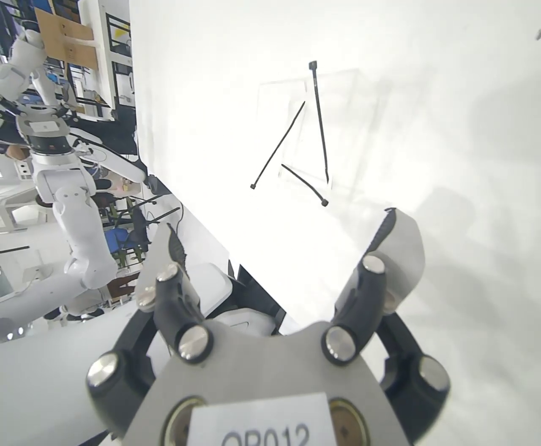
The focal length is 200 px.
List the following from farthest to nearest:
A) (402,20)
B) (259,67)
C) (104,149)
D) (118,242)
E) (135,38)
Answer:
(118,242), (104,149), (135,38), (259,67), (402,20)

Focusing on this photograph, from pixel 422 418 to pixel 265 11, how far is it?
323 millimetres

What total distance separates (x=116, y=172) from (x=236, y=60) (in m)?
1.88

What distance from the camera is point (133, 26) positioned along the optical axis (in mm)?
489

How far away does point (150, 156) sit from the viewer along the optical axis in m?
0.57

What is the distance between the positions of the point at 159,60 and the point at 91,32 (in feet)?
4.89

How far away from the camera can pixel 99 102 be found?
1891 mm

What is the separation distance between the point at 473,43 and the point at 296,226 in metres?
0.18

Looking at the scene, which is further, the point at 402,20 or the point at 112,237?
the point at 112,237

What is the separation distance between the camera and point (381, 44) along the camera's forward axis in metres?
0.14

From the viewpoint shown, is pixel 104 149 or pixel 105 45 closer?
pixel 105 45

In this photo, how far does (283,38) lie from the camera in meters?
0.20

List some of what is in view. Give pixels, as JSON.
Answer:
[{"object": "shorter zip tie", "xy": [315, 190]}, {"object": "faint clear sheet", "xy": [338, 126]}, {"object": "longest zip tie", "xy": [319, 121]}]

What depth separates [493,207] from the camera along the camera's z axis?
4.59 inches

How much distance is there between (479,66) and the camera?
11.1 cm

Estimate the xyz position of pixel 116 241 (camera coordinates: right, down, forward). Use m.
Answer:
(-1.815, 0.335, 2.155)

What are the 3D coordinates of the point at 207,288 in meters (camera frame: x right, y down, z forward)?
(-0.180, 0.206, 0.514)

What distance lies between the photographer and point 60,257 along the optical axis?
416.4cm
